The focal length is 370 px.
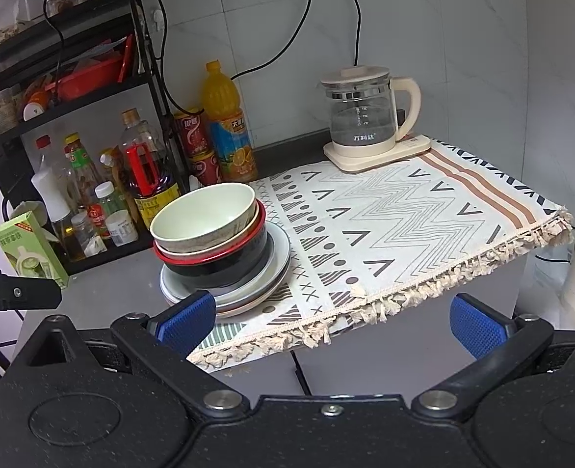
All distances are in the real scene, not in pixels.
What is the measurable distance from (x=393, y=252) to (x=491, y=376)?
46.2 cm

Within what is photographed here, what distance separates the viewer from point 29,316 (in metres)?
0.565

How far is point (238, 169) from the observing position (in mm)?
768

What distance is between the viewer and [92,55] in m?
0.530

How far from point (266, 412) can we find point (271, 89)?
81.5 cm

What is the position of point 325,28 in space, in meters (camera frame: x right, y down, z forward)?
(0.078, -0.472, 0.741)

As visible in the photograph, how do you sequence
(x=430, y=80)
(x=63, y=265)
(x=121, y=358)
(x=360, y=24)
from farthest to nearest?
(x=430, y=80) > (x=360, y=24) > (x=63, y=265) > (x=121, y=358)

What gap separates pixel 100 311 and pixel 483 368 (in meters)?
0.605

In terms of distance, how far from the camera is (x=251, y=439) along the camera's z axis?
0.051 metres

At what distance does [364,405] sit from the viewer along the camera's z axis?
0.058 metres

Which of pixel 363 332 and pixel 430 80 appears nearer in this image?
pixel 363 332

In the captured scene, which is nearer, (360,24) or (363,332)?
(363,332)

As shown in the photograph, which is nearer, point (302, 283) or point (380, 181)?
point (302, 283)

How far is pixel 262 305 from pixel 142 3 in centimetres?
63.4

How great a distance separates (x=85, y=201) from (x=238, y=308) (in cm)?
42.7

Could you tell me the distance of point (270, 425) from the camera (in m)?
0.054

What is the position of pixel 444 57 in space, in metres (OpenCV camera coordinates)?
(0.424, -0.485, 0.848)

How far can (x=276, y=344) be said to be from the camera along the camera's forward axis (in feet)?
1.456

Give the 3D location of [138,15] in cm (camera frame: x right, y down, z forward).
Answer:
(-27.9, -37.6, 52.4)

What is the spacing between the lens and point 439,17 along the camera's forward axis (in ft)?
2.576

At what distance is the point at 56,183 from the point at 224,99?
0.380 meters

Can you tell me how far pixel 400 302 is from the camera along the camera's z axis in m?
0.462

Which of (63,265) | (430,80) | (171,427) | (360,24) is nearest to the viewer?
(171,427)
